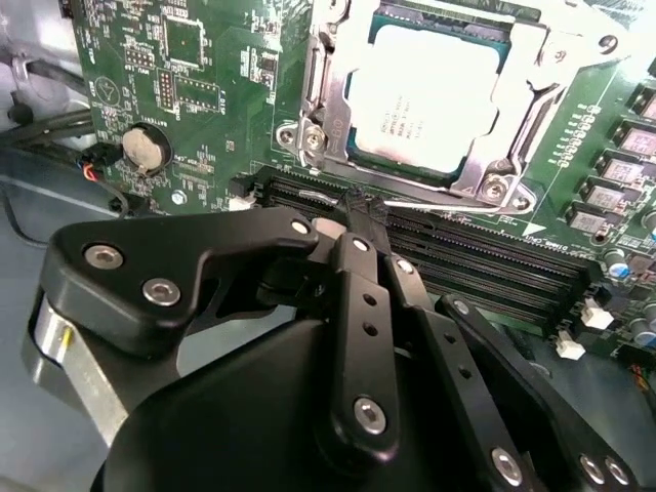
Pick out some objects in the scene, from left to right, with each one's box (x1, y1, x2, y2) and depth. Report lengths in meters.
black cable: [0, 110, 91, 147]; 0.209 m
black cable: [14, 141, 82, 170]; 0.227 m
black cable: [22, 123, 94, 145]; 0.205 m
black cable: [27, 60, 86, 95]; 0.197 m
green motherboard: [73, 0, 656, 289]; 0.159 m
black cable: [93, 180, 129, 219]; 0.187 m
black RAM slot: [253, 168, 602, 334]; 0.167 m
metal CPU socket bracket: [276, 0, 628, 214]; 0.119 m
silver capacitor: [604, 249, 630, 280]; 0.148 m
silver capacitor: [628, 318, 656, 346]; 0.161 m
black cable: [629, 365, 656, 423]; 0.171 m
silver capacitor: [642, 210, 656, 241]; 0.140 m
silver capacitor: [644, 303, 656, 331]; 0.160 m

